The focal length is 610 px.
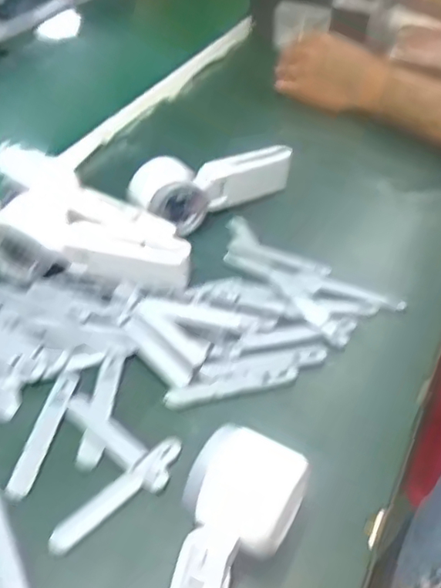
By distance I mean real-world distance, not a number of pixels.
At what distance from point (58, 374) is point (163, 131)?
418mm

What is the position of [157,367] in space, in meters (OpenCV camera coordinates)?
(-0.046, 0.054, 0.445)

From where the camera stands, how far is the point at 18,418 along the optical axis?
1.373 feet

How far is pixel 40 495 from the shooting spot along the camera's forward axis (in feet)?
1.24

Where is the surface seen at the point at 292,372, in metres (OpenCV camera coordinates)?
(0.052, 0.057, 0.433)

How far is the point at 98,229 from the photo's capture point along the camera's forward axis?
0.51 metres

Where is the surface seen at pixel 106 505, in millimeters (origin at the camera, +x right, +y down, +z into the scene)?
(-69, 129, 368)

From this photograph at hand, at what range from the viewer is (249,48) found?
0.86m

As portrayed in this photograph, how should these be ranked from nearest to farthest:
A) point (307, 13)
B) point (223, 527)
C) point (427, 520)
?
point (223, 527) < point (427, 520) < point (307, 13)

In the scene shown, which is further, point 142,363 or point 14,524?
point 142,363

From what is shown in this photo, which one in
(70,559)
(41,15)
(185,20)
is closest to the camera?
(70,559)

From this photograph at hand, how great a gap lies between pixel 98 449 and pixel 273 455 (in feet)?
0.40

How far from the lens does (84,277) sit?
1.667 feet

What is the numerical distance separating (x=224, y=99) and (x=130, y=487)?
2.094 ft

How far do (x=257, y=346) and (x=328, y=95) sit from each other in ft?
1.37

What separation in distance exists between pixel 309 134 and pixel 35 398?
0.47 meters

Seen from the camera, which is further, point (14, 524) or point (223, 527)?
point (14, 524)

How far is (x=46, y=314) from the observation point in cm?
47.4

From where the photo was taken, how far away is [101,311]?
1.555 feet

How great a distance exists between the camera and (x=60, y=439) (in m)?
0.40

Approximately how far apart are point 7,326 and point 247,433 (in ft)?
0.73

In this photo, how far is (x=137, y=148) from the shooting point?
0.75 meters

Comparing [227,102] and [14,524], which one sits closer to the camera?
[14,524]
